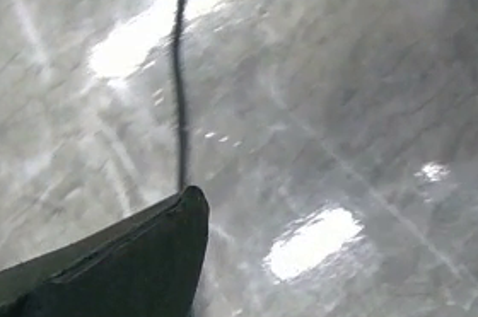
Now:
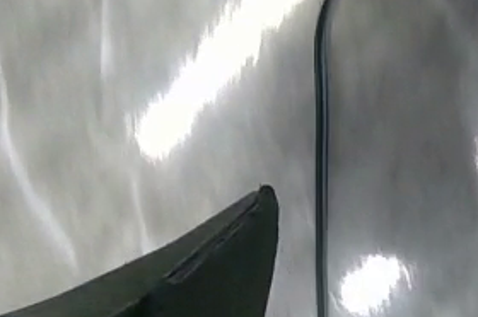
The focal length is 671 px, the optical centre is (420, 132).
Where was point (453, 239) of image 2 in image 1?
[396, 124]
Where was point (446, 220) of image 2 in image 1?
[393, 105]
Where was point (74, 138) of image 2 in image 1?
out of view
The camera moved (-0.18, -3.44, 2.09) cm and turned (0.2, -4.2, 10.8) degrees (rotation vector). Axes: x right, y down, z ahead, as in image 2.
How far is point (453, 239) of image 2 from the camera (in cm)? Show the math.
Same point in image 1: (396, 124)
Lens distortion: small
With the camera's turn undone = (396, 124) rotated by (-0.2, 4.2, -10.8) degrees = (444, 126)
Parallax in y = 126 - 239 = -113 px
Pixels from centre = 126 - 132 = -6 px
Depth = (focal length * move down - pixels from centre * move ahead) / parallax = (671 * (-3.44) - (-6) * 2.09) / (-113) = (-2308.24 - (-12.54)) / (-113) = -2295.7 / (-113) = 20.3 cm
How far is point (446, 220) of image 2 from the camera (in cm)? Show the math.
Same point in image 1: (393, 105)
Lens distortion: small
With the camera's turn undone = (393, 105) rotated by (-0.2, 4.2, -10.8) degrees = (438, 108)
Parallax in y = 108 - 220 = -112 px
Pixels from centre = 108 - 132 = -24 px
Depth = (focal length * move down - pixels from centre * move ahead) / parallax = (671 * (-3.44) - (-24) * 2.09) / (-112) = (-2308.24 - (-50.16)) / (-112) = -2258.08 / (-112) = 20.2 cm
